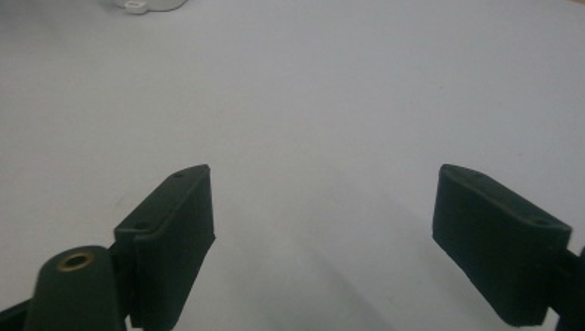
How far does pixel (x=105, y=203) lie from the point of view of this shot? (in inches) Just the number. Answer: 6.2
Based on this photo, what's the distance between pixel (x=160, y=233) and pixel (x=418, y=90)? (in inches) Just the number. Answer: 8.2
Please report the distance between the lens and pixel (x=418, y=90). (in inches) Just the number. Answer: 8.8
please estimate depth for pixel (x=520, y=166)
(in inches) Just the number. Answer: 7.0
Depth reading at pixel (x=264, y=69)? (in inches) Just the number. Answer: 9.5
how far apart pixel (x=264, y=69) and pixel (x=272, y=76)
(in inches) Just the number. Answer: 0.5
